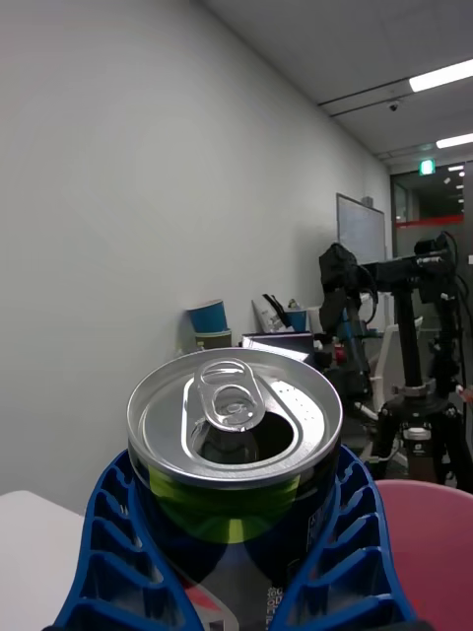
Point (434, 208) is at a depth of 607 cm.
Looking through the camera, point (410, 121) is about 441 cm away.
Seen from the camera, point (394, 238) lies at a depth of 644 cm.
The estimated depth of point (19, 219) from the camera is 133 cm.
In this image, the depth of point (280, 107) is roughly 299 cm.
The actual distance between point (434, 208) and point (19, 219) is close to 631 cm.
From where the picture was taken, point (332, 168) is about 396 cm away.
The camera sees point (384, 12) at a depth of 263 cm.
